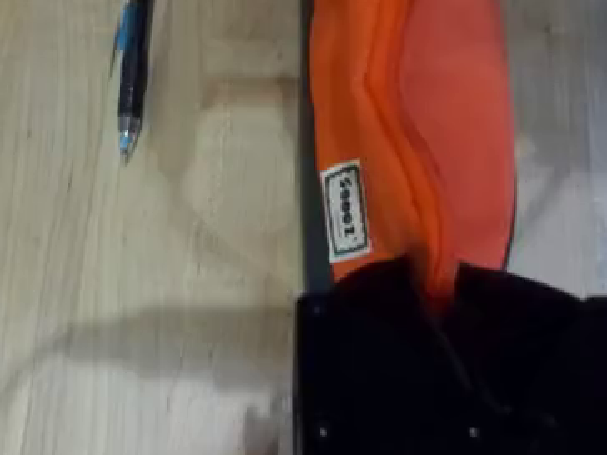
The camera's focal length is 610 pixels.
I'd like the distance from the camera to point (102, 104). 28cm.
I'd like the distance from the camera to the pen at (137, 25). 29cm.
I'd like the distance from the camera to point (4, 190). 27cm.
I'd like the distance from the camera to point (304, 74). 29cm.
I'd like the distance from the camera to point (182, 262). 27cm.
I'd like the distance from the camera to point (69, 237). 27cm.
